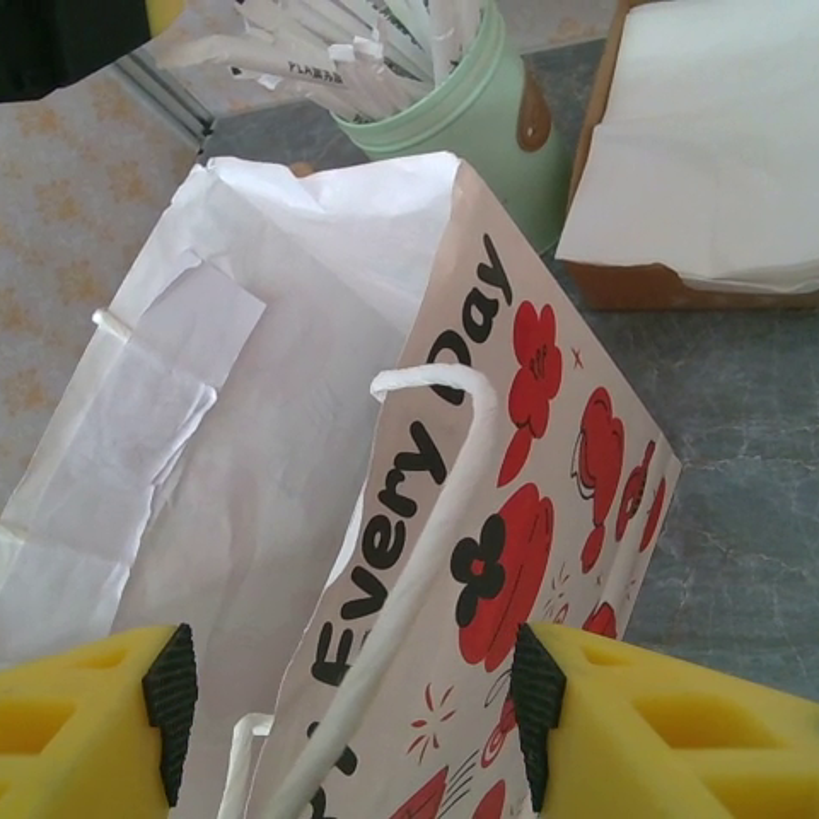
The lateral and vertical move bringing the gripper in line with the pale mint cup near <471, 110> is 0.065 m right and 0.058 m up.
Depth-wise, along the approach, the pale mint cup near <471, 110> lies in front of the fingers by 0.324 m.
